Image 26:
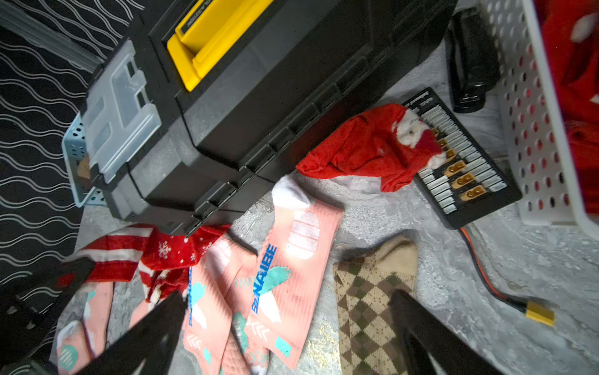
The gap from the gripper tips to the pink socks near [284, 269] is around 0.19m.
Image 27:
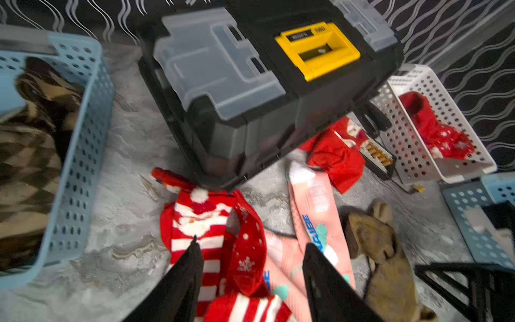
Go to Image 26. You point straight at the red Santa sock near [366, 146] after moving 0.09m to the right and 0.02m up.
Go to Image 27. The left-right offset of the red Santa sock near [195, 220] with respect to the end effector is 0.08m to the left.
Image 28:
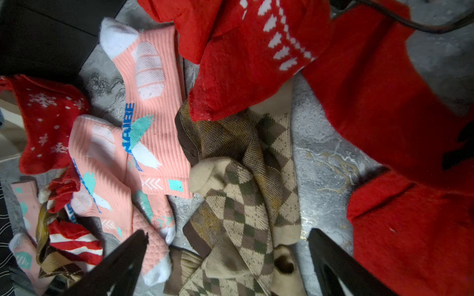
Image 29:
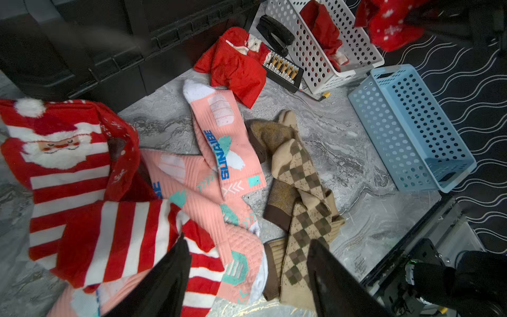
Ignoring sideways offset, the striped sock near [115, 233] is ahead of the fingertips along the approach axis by 0.06m.
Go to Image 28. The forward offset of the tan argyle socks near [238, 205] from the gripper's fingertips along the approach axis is 0.06m.
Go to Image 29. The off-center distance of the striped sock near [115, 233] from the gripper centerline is 0.14m to the left.
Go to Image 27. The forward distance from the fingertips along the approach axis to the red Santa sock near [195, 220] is 0.12m.
